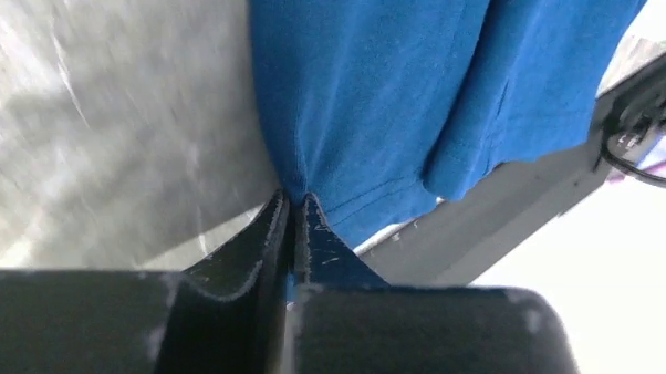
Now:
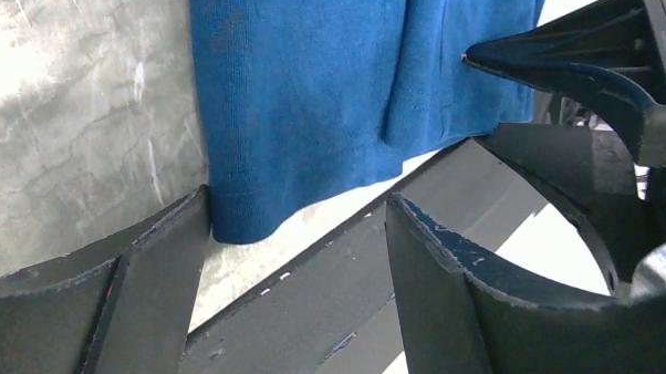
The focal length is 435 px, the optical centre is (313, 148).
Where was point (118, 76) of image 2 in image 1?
[173, 157]
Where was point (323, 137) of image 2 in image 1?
[366, 189]
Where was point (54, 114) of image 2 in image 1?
[110, 198]
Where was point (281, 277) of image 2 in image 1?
hidden
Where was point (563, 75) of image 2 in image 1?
moved
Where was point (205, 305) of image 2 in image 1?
hidden
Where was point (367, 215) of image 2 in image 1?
[396, 236]
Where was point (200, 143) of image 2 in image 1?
[246, 201]
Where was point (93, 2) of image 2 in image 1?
[151, 96]
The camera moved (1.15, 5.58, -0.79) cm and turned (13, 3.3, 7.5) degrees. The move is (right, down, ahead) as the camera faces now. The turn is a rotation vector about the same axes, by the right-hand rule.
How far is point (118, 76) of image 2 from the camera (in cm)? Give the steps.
Same point in image 1: (173, 157)
Lens distortion: small
Corrected for the turn = (173, 157) rotated by (-13, -3.3, -7.5) degrees = (148, 280)
Disparity in y = 280 - 76 = 204 px
Pixels from centre = 280 - 148 = 132 px
Depth = (focal length * move down - pixels from centre * move ahead) / disparity = (435 * 5.58 - 132 * (-0.79)) / 204 = (2427.3 - (-104.28)) / 204 = 2531.58 / 204 = 12.4 cm
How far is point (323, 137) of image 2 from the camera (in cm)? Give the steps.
Same point in image 1: (366, 189)
Lens distortion: small
Corrected for the turn = (366, 189) rotated by (-13, -3.3, -7.5) degrees = (354, 286)
Disparity in y = 286 - 137 = 149 px
Pixels from centre = 286 - 148 = 138 px
Depth = (focal length * move down - pixels from centre * move ahead) / disparity = (435 * 5.58 - 138 * (-0.79)) / 149 = (2427.3 - (-109.02)) / 149 = 2536.32 / 149 = 17.0 cm
